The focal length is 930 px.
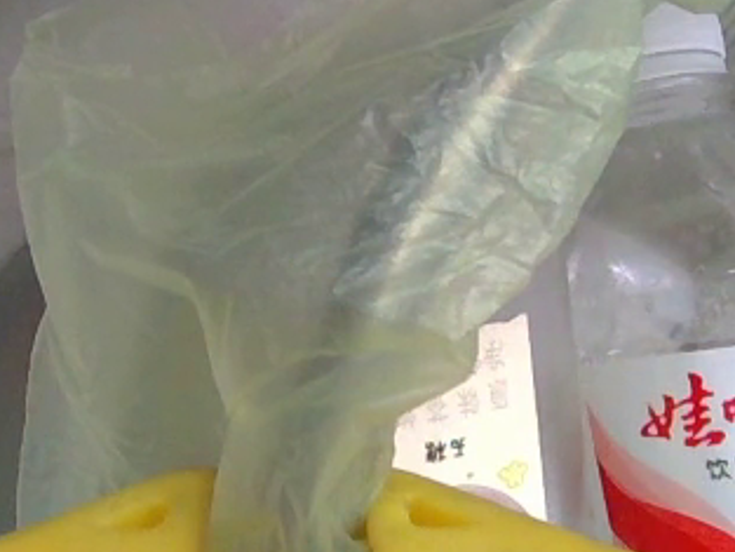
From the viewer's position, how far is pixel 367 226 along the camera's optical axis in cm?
8.0

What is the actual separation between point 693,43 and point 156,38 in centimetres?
22.2

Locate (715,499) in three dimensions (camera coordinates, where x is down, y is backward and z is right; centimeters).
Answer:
(3.6, -16.2, 5.6)

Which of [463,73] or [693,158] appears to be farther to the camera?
[693,158]

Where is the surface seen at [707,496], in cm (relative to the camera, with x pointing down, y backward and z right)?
(3.6, -16.2, 5.6)

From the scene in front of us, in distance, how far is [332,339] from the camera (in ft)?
0.256

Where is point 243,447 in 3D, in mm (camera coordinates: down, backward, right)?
(14, -79, -11)

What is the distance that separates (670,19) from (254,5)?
0.246 m

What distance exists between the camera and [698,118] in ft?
0.622

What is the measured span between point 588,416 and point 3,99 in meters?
0.255

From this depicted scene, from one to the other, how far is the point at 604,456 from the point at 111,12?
0.848ft

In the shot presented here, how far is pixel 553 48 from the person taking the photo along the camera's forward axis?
0.088 metres

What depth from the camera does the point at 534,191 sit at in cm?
8.8

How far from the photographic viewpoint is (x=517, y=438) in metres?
0.158

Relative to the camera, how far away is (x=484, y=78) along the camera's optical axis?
8.6 centimetres

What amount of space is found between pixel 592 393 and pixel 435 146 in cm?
10.1

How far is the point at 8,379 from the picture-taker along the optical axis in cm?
33.5

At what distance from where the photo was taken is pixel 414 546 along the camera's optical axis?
7.6cm
